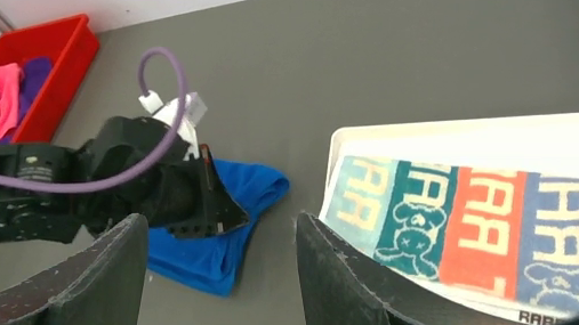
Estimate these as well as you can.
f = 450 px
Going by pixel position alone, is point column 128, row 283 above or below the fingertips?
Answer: Point column 128, row 283 appears below the fingertips in the photo.
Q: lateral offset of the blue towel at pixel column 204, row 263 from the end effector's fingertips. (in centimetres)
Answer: 3.0 centimetres to the left, roughly.
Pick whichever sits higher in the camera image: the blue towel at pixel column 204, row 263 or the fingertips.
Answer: In the camera image, the fingertips appear higher than the blue towel at pixel column 204, row 263.
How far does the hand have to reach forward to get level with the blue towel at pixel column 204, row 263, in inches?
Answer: 7.2 inches more.
